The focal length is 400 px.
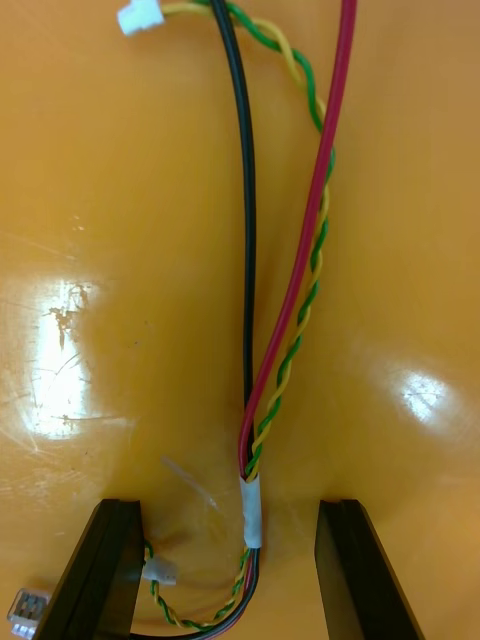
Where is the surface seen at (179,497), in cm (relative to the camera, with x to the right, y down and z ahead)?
(-1.3, 4.4, 9.6)

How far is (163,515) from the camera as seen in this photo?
0.325 feet

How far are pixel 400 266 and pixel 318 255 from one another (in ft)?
0.05

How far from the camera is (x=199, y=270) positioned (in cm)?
7.2

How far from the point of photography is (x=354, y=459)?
0.09 m

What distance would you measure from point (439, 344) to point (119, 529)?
7.9 centimetres

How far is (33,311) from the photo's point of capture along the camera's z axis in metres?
0.07

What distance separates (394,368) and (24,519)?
97 millimetres

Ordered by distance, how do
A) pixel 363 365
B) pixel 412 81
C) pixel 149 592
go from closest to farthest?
pixel 412 81
pixel 363 365
pixel 149 592

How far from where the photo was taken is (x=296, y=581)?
0.11m

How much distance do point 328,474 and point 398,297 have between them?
46 mm

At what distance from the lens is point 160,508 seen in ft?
0.32

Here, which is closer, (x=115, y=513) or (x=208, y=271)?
(x=208, y=271)

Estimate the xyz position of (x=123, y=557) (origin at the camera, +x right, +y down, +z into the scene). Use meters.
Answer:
(-0.023, 0.051, 0.084)

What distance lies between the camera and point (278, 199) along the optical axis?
0.07m

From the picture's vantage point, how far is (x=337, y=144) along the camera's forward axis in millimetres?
63

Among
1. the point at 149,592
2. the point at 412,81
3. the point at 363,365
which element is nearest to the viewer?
the point at 412,81

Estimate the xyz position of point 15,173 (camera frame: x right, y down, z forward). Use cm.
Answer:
(-3.5, -2.4, 6.4)

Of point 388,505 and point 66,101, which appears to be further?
point 388,505

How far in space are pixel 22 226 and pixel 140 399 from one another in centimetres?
4.0

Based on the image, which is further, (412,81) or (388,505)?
(388,505)

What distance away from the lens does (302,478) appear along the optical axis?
0.309ft

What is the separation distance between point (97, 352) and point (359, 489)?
2.76 inches
